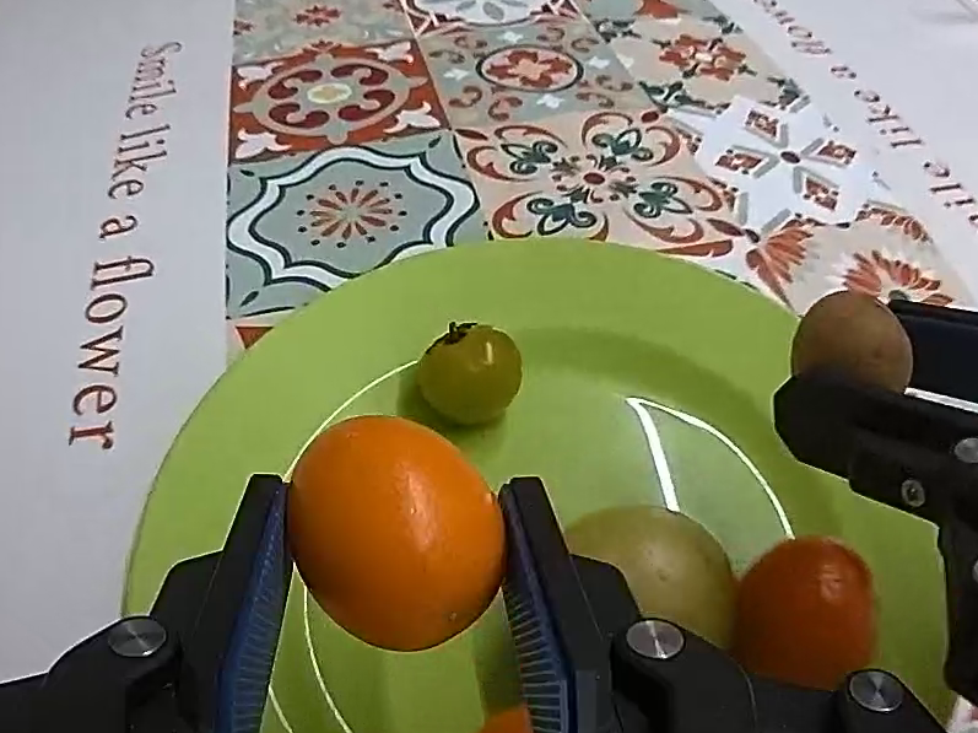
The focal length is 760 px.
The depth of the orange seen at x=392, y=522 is 0.096 metres.
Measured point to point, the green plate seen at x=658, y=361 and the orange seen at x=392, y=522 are 0.148 metres apart.
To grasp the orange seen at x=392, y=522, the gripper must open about 0.029 metres.
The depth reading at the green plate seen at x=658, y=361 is 0.220 metres.
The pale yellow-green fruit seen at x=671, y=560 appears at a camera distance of 0.141 metres.
